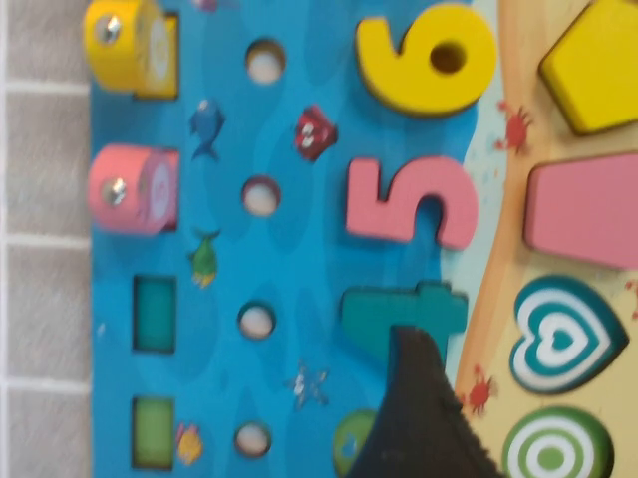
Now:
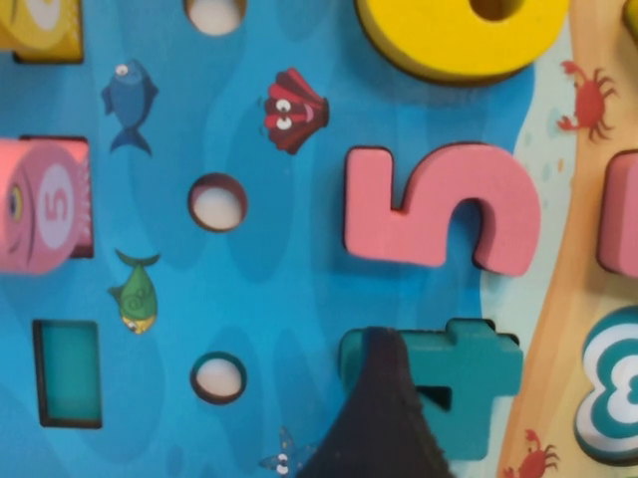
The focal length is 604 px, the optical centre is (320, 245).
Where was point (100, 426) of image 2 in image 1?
[173, 352]
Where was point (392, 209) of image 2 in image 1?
[378, 201]
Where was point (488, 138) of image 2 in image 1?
[446, 153]
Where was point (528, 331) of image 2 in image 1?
[474, 291]
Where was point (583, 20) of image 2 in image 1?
[510, 76]
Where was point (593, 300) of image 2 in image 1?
[521, 269]
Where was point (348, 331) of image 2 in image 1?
[347, 288]
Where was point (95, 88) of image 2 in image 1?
[185, 116]
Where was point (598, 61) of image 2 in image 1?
[522, 101]
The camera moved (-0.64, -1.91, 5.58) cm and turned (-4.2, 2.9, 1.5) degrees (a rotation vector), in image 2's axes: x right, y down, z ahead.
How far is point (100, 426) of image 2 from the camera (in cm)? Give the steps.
Same point in image 1: (173, 352)
Lens distortion: small
With the camera's turn undone = (173, 352) rotated by (4.2, -2.9, -1.5) degrees = (144, 312)
Disparity in y = 312 - 426 = -114 px
Pixels from centre = 312 - 245 = 67 px
Depth = (focal length × move down - pixels from centre × move ahead) / disparity = (604 × (-1.91) - 67 × 5.58) / (-114) = (-1153.64 - 373.86) / (-114) = -1527.5 / (-114) = 13.4 cm
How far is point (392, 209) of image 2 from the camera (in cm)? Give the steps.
Same point in image 1: (378, 201)
Lens distortion: small
With the camera's turn undone = (378, 201) rotated by (4.2, -2.9, -1.5) degrees = (346, 155)
Disparity in y = 155 - 209 = -54 px
Pixels from centre = 155 - 245 = -90 px
Depth = (focal length × move down - pixels from centre × move ahead) / disparity = (604 × (-1.91) - (-90) × 5.58) / (-54) = (-1153.64 - (-502.2)) / (-54) = -651.44 / (-54) = 12.1 cm
